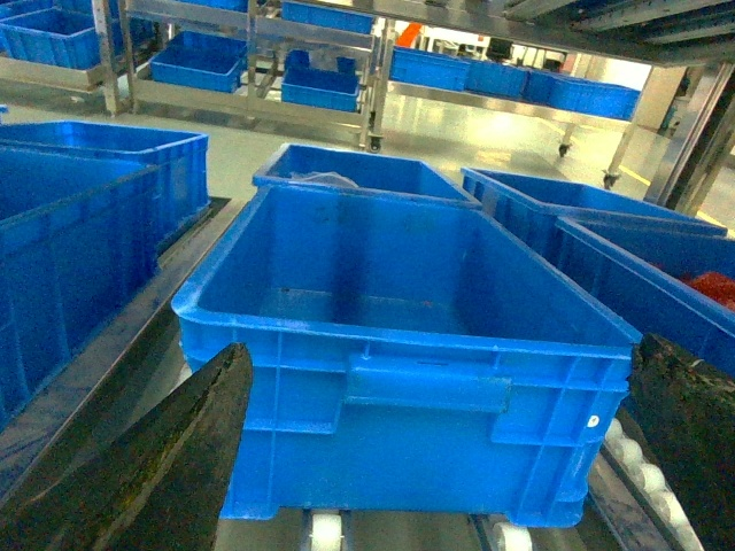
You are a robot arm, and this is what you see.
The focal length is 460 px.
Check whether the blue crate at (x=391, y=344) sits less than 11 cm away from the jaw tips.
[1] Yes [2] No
[2] No
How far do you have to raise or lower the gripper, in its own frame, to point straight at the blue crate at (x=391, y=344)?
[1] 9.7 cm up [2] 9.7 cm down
[2] 9.7 cm down
